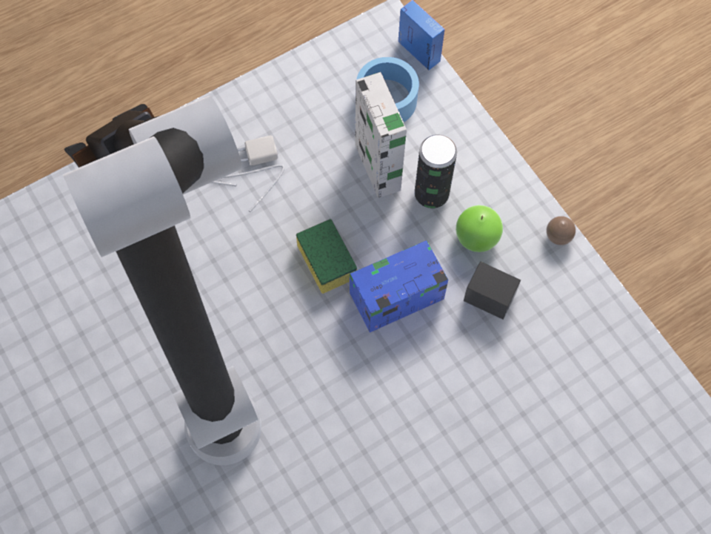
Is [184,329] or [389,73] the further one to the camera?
[389,73]

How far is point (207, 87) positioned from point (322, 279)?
1.034 m

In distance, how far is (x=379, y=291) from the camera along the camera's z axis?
148.3cm

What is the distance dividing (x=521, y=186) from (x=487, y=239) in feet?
0.452

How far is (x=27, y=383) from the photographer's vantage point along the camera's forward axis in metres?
1.506

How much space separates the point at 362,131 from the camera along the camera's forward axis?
157.0 centimetres

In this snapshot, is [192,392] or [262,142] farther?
[262,142]

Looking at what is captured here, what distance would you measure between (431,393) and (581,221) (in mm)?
924

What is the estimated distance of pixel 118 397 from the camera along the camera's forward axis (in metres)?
1.498

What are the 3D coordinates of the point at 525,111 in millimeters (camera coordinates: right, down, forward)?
(379, -346, 2409)

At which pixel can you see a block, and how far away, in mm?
[492,290], 1511 mm

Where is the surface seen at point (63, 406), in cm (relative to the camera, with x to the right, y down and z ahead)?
(-40.4, 19.2, 149.3)

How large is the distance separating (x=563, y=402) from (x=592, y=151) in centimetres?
100.2

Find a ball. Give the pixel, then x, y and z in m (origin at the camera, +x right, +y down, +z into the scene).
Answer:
(561,231), at (0.297, -0.052, 1.560)

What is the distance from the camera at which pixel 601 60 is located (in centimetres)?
246.5

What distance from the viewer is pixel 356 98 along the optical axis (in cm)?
153.2

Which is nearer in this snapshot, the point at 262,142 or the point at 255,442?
the point at 255,442

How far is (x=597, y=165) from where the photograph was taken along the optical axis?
235.6 centimetres

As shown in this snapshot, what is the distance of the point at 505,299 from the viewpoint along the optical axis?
150.5 cm
